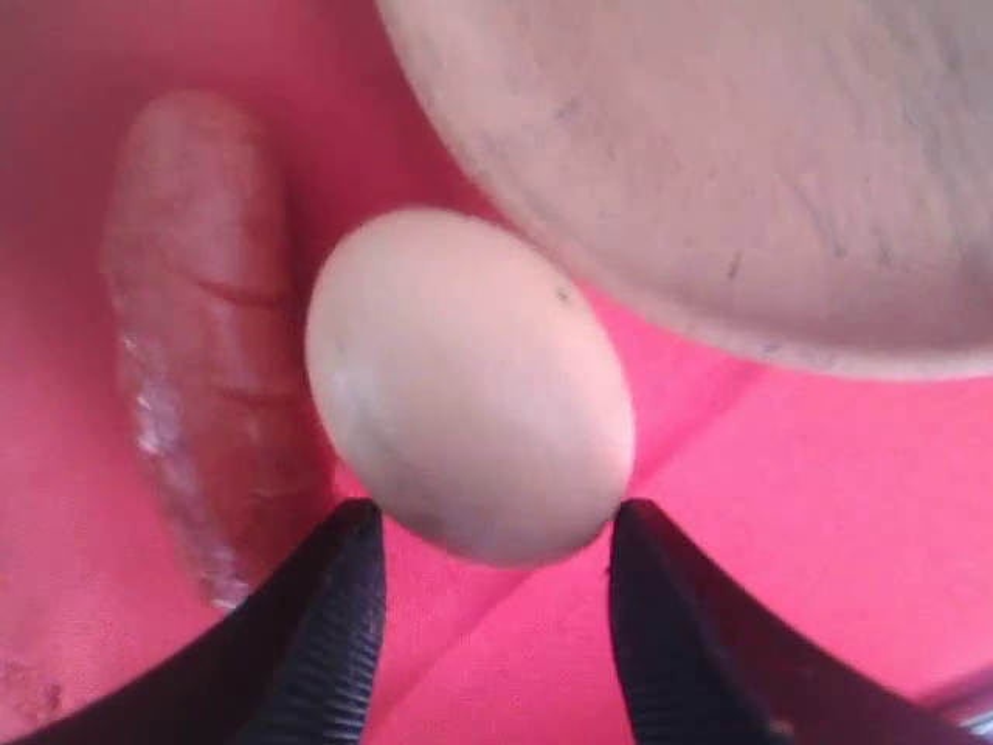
claw alignment to the plate near (x=730, y=173) ... 3 cm to the right, 6 cm up
the sausage near (x=194, y=374) distance along gripper axis ... 1 cm
the egg near (x=467, y=390) alignment move from the tool axis ... 1 cm to the left, 3 cm up
the sausage near (x=194, y=374) lateral position vs fingertips ... 5 cm to the left
